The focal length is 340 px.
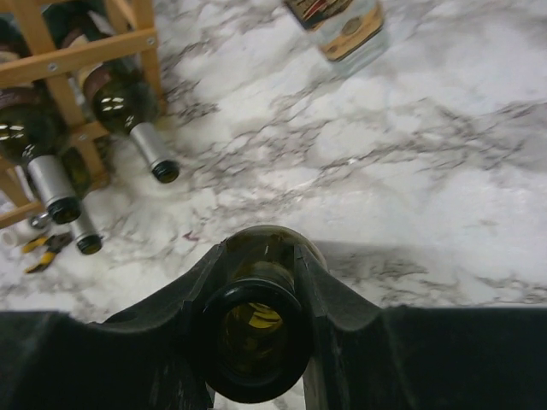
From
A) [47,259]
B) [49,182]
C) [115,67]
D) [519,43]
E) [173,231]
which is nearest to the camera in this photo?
[519,43]

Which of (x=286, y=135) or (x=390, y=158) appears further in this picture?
(x=286, y=135)

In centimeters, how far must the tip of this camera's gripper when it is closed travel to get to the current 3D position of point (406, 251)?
21.8

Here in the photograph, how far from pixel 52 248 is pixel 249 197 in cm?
39.4

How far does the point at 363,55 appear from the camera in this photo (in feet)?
1.07

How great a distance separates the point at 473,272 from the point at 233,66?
14.03 inches

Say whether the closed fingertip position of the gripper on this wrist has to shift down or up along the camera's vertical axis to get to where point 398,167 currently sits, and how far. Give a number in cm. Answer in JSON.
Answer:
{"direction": "up", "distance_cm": 5.8}

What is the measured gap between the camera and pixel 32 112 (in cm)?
34.0

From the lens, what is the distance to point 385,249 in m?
0.33

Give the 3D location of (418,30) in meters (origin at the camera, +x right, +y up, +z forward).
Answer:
(0.140, 0.174, 0.326)

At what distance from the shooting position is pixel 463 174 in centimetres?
30.2

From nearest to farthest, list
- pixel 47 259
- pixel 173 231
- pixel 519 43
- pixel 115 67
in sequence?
1. pixel 519 43
2. pixel 115 67
3. pixel 173 231
4. pixel 47 259

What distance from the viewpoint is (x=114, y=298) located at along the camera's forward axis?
1.666ft

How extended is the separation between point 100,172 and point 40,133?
163 millimetres

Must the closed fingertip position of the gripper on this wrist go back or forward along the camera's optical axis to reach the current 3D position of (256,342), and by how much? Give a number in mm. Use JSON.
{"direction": "back", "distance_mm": 39}

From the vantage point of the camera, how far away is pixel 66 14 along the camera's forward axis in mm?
414

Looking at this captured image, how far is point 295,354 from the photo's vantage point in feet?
0.34

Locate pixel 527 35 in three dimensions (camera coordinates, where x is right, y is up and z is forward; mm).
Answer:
(217, 148, 285)

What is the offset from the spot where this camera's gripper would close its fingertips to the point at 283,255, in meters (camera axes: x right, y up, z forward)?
(0.009, -0.004, 0.014)

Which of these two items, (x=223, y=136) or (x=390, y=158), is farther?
(x=223, y=136)

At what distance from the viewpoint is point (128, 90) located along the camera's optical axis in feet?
1.23

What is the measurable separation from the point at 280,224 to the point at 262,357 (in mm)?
280

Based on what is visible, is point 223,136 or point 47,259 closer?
point 223,136

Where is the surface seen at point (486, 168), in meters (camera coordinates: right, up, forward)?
(0.187, 0.034, 0.294)

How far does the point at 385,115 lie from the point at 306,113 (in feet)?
0.29

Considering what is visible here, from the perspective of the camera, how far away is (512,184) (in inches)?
11.22

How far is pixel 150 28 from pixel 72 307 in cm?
45.6
